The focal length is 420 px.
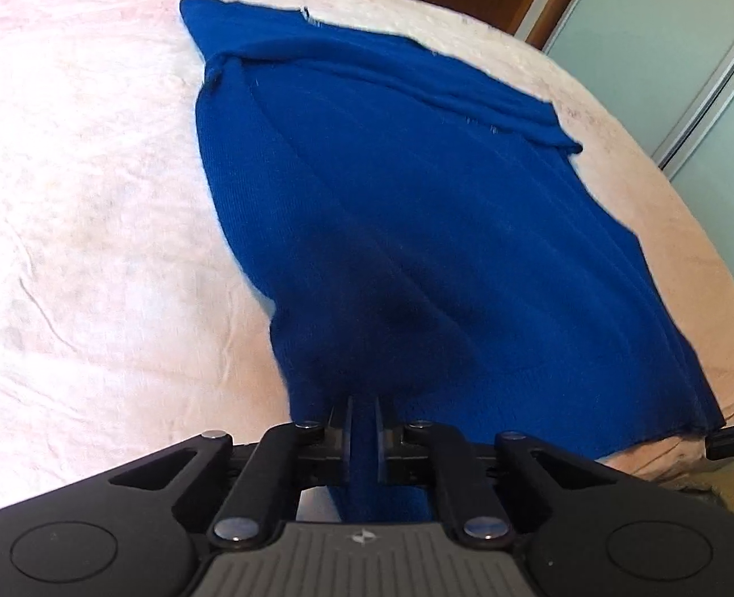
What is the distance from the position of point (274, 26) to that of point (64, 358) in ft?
1.314

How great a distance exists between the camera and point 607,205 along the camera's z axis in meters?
0.418

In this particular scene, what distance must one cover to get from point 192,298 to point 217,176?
0.077 meters

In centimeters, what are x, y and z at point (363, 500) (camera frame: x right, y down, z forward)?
(-0.1, 7.0, 13.6)

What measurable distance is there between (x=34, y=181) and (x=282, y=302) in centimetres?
16.2

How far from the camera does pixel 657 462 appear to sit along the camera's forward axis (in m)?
0.212

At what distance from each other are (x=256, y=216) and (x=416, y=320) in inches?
3.64

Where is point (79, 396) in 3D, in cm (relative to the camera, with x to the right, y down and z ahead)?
(-10.9, 3.7, 13.2)

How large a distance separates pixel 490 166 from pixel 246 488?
0.328 m

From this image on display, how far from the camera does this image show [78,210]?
0.178m

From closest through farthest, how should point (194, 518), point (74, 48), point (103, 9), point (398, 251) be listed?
point (194, 518) → point (398, 251) → point (74, 48) → point (103, 9)

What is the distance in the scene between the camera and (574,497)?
0.209 feet

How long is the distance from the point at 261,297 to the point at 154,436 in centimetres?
7.8

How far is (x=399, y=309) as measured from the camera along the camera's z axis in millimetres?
201

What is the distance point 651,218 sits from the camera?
1.519ft

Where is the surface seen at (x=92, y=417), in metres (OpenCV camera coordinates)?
(-0.102, 0.044, 0.130)

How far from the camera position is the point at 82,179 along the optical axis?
0.190 m

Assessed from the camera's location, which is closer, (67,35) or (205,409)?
(205,409)

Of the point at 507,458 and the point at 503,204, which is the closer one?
the point at 507,458

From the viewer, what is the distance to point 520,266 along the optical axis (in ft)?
0.866

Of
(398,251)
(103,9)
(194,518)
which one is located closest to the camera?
(194,518)

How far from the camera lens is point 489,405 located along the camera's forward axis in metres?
0.193

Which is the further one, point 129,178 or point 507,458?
point 129,178
